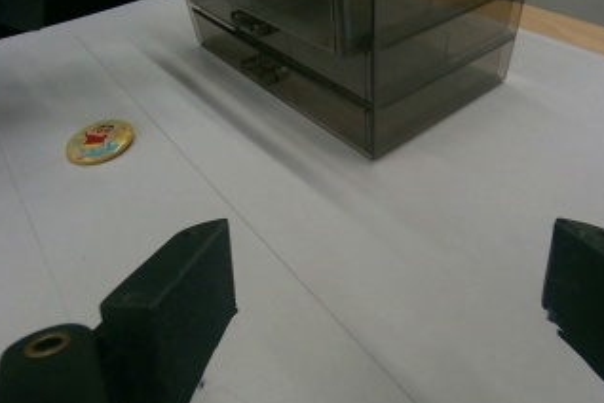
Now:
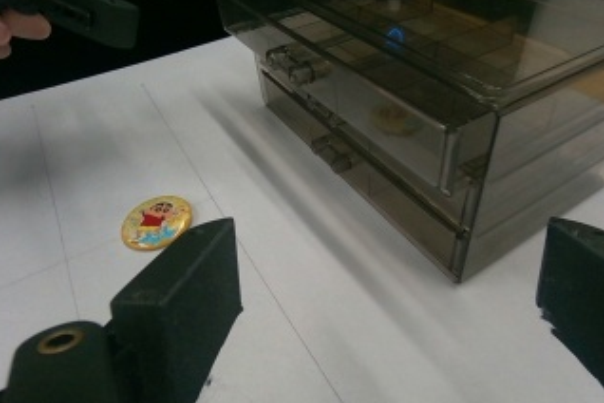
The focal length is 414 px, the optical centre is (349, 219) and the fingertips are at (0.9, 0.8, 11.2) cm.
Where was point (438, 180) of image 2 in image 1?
[333, 44]
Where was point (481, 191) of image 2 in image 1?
[373, 57]
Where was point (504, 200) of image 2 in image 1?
[400, 73]
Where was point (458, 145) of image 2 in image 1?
[343, 7]
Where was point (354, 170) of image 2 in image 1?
[282, 82]
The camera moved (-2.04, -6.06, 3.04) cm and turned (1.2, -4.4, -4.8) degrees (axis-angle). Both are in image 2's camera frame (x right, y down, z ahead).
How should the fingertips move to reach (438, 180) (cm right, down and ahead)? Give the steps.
In image 1: (333, 44)
Lens distortion: small
Corrected for the turn = (333, 44) rotated by (-1.2, 4.4, 4.8) degrees = (379, 55)
Disparity in y = 55 − 180 = -125 px
Pixels from centre = 55 − 219 = -164 px
Depth = (focal length × move down − pixels from centre × move ahead) ÷ disparity = (414 × (-6.06) − (-164) × 3.04) ÷ (-125) = (-2508.84 − (-498.56)) ÷ (-125) = -2010.28 ÷ (-125) = 16.1 cm
Right of the camera = (x − centre x) × depth ÷ focal length = (438 − 349) × 16.1 ÷ 414 = 3.5 cm
Down from the camera = (y − centre y) × depth ÷ focal length = (180 − 219) × 16.1 ÷ 414 = -1.5 cm
Offset = (right, down, depth) − fingertips = (3.5, -1.5, 16.1) − (0.9, 0.8, 11.2) = (2.6, -2.3, 4.9) cm
Is that point where the fingertips would close? no
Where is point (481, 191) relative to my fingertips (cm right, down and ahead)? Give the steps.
In image 1: (373, 57)
Lens distortion: small
Corrected for the turn = (373, 57) rotated by (-1.2, 4.4, 4.8) degrees = (418, 69)
Disparity in y = 69 − 191 = -122 px
Pixels from centre = 69 − 219 = -150 px
Depth = (focal length × move down − pixels from centre × move ahead) ÷ disparity = (414 × (-6.06) − (-150) × 3.04) ÷ (-122) = (-2508.84 − (-456)) ÷ (-122) = -2052.84 ÷ (-122) = 16.8 cm
Right of the camera = (x − centre x) × depth ÷ focal length = (481 − 349) × 16.8 ÷ 414 = 5.4 cm
Down from the camera = (y − centre y) × depth ÷ focal length = (191 − 219) × 16.8 ÷ 414 = -1.1 cm
Offset = (right, down, depth) − fingertips = (5.4, -1.1, 16.8) − (0.9, 0.8, 11.2) = (4.5, -1.9, 5.6) cm
Is that point where the fingertips would close? no
